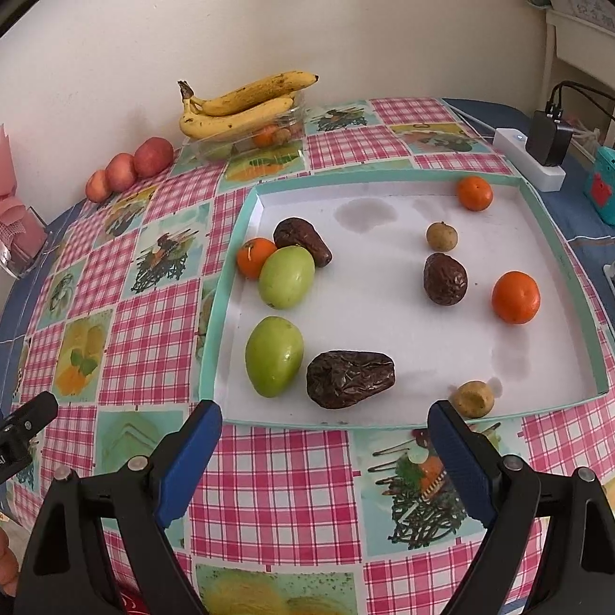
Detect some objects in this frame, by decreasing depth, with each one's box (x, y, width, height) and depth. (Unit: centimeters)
red apple: [85, 169, 27, 34], 40.2 cm
red apple: [105, 153, 32, 40], 38.6 cm
red apple: [134, 137, 40, 41], 37.9 cm
clear plastic container: [184, 91, 121, 74], 33.2 cm
yellow banana: [193, 71, 125, 45], 31.2 cm
yellow banana: [179, 81, 114, 59], 30.8 cm
white power strip: [493, 128, 72, 64], 26.3 cm
dried brown date: [273, 217, 59, 51], 22.5 cm
white tray: [199, 170, 409, 258], 21.9 cm
small brown longan: [426, 222, 32, 30], 21.1 cm
green jujube fruit: [258, 246, 57, 63], 20.1 cm
dried brown date: [423, 253, 45, 53], 18.2 cm
green jujube fruit: [245, 316, 59, 81], 17.9 cm
dried brown date: [307, 351, 88, 58], 16.3 cm
small brown longan: [450, 381, 45, 38], 16.0 cm

